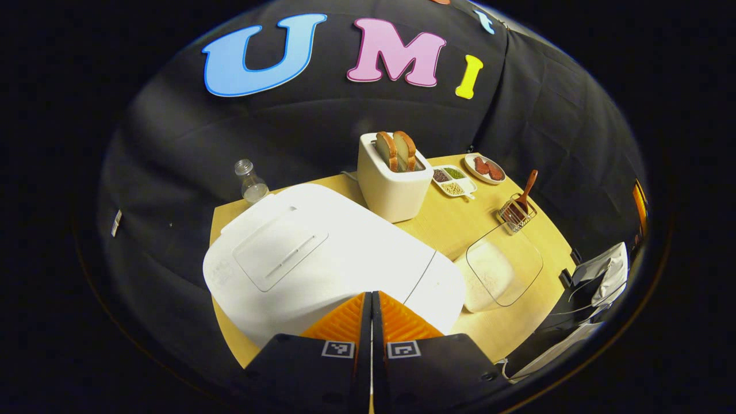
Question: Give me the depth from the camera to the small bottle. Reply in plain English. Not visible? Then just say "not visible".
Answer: Along the camera's viewing axis, the small bottle is 32.9 centimetres out.

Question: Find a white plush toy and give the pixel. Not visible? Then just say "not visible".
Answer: not visible

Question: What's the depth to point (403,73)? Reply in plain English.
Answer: The depth at point (403,73) is 42.2 centimetres.

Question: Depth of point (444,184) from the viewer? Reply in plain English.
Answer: The photo places point (444,184) at a depth of 57.7 centimetres.

